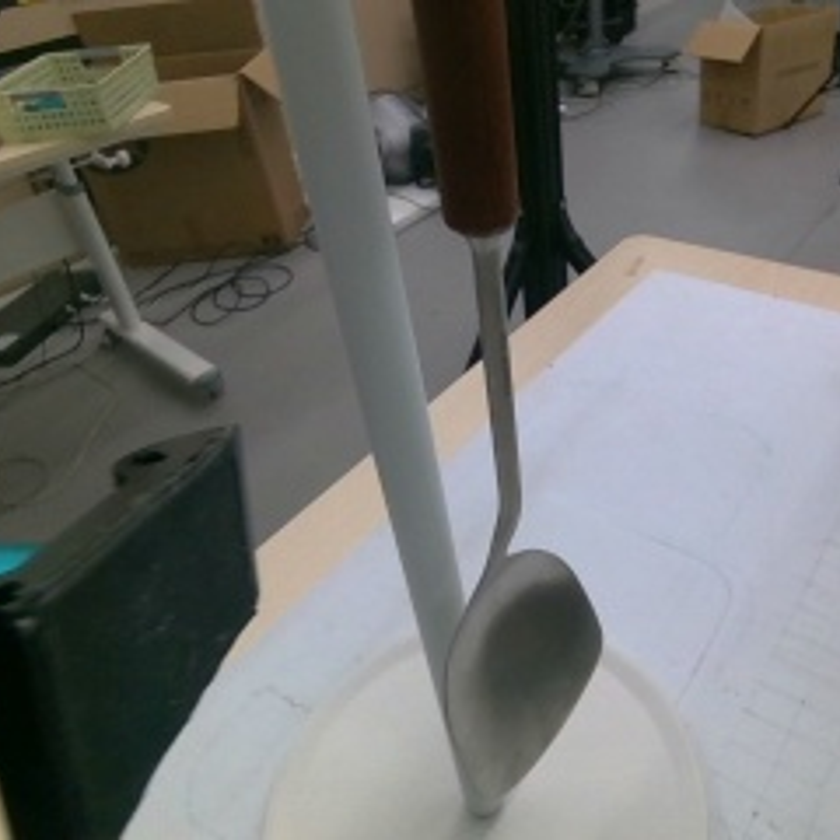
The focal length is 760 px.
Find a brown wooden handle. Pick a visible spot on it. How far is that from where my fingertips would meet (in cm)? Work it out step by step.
Where the fingertips would meet: at (590, 468), depth: about 11.4 cm
Brown wooden handle: at (470, 106), depth: about 15.2 cm
Ahead = object depth - fingertip depth = 15.2 - 11.4 = 3.8 cm
Right of the fingertips: about -2.1 cm
Down from the fingertips: about -7.0 cm
Distance = sqrt(ahead^2 + right^2 + down^2) = sqrt(3.8^2 + (-2.1)^2 + (-7.0)^2) = 8.2 cm
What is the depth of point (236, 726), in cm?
41.0
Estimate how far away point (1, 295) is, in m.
2.204
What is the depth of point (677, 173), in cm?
261.2
